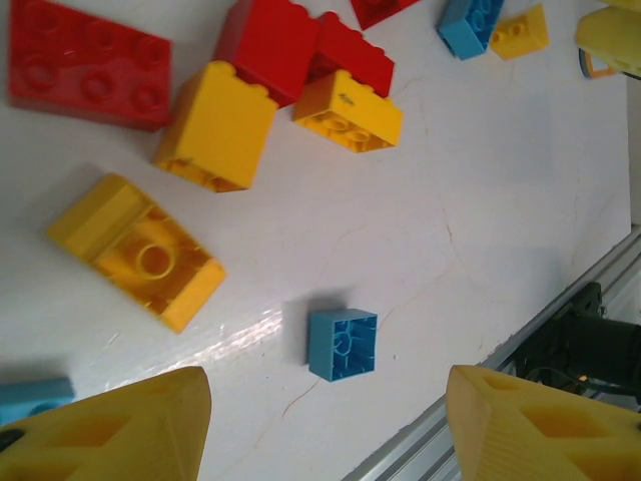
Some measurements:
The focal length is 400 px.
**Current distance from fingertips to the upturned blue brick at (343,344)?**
12.8 centimetres

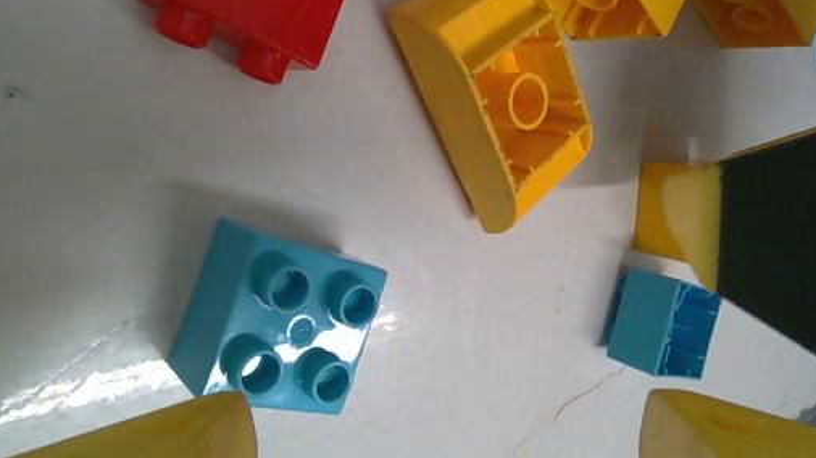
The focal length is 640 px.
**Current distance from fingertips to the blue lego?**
4.1 centimetres

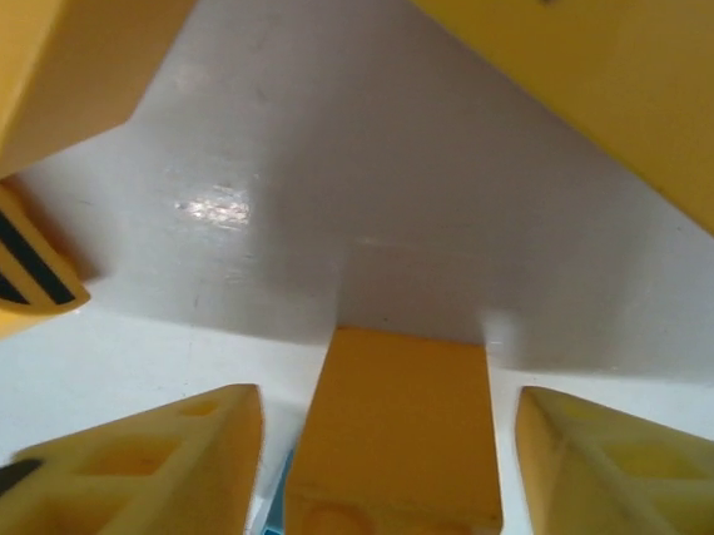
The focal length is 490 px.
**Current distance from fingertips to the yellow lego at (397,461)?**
1.9 centimetres

